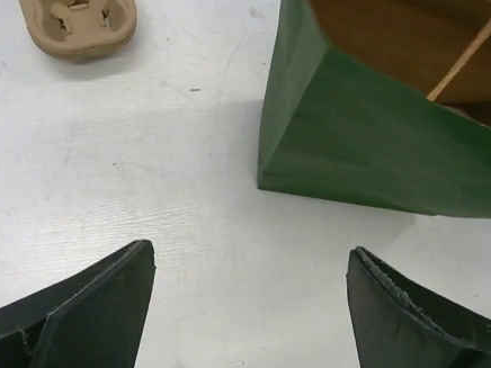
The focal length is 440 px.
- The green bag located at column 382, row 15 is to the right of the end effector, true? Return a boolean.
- True
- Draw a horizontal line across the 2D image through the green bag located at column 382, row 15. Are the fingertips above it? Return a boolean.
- False.
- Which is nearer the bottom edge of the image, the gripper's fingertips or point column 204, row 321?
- Point column 204, row 321.
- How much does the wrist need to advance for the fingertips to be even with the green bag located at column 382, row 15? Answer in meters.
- Approx. 0.19 m.
